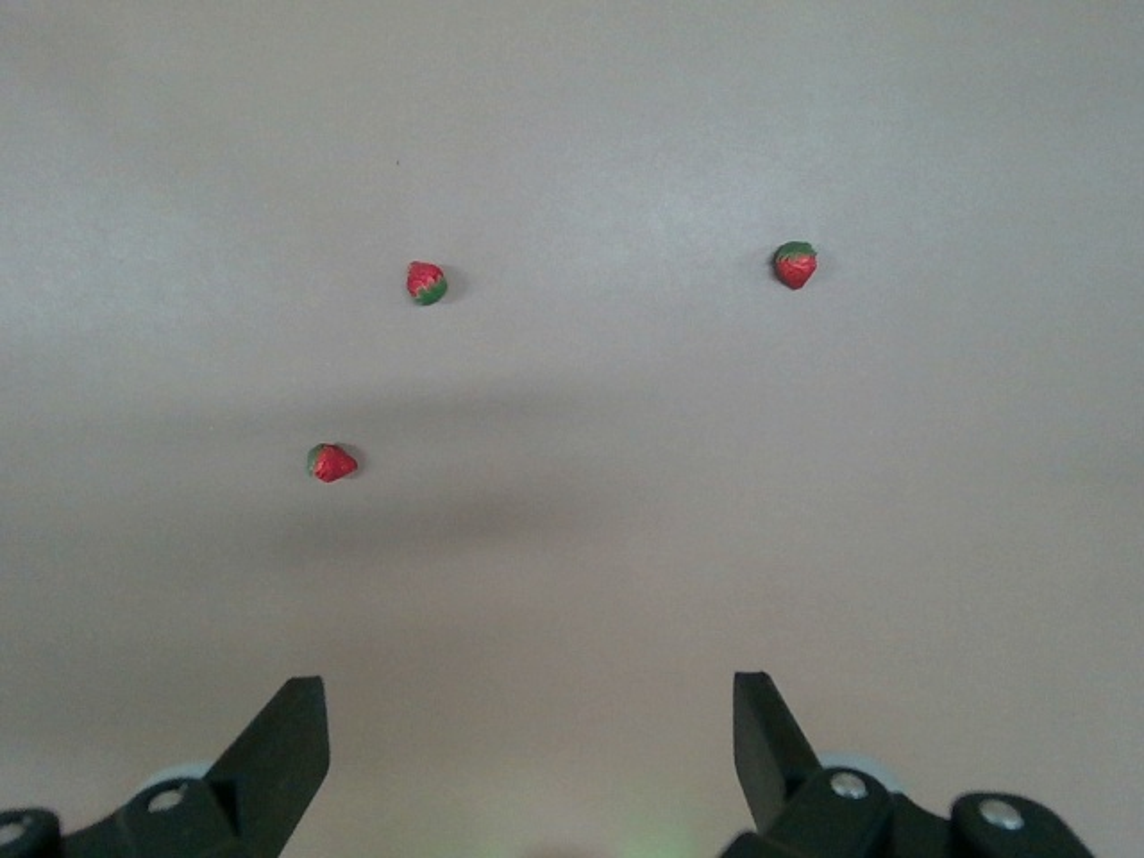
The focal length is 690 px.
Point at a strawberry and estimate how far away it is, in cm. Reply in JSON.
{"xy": [796, 263], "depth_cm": 54.3}
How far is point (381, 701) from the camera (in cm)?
65.1
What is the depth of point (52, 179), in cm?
56.0
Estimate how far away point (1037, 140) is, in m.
0.535
